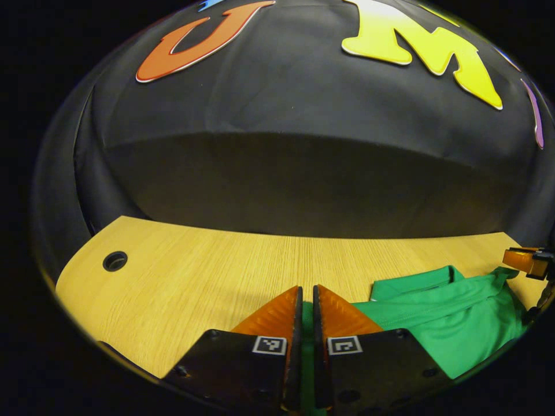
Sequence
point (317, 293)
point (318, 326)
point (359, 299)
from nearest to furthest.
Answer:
point (318, 326)
point (317, 293)
point (359, 299)

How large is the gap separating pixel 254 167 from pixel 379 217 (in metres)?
0.198

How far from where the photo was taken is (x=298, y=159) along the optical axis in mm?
223

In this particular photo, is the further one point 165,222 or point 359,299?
point 165,222

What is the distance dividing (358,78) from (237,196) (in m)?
0.251

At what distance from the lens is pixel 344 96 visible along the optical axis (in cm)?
18.0

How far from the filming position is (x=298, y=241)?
261 millimetres

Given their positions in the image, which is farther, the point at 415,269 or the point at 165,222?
the point at 165,222

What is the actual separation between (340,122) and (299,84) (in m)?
0.079

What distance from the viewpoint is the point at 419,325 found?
10.4 cm

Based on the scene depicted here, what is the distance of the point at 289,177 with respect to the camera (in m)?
0.237

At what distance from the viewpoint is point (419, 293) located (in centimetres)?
13.8

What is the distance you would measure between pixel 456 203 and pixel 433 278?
0.168 meters

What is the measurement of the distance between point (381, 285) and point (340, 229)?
0.393ft

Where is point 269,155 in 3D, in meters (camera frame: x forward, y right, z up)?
(0.226, -0.012, 0.076)

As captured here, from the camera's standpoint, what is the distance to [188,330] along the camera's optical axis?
0.387 ft

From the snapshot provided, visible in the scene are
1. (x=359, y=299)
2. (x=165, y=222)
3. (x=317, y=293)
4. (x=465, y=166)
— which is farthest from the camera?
(x=165, y=222)

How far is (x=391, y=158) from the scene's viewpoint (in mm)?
199

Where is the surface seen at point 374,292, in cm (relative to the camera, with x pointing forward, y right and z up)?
(16.0, 10.0, -10.4)

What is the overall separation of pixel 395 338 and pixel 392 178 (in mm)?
225

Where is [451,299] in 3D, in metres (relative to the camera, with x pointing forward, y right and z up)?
(0.115, 0.194, -0.123)

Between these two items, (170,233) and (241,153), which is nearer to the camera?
(241,153)

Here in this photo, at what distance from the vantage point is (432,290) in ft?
0.442
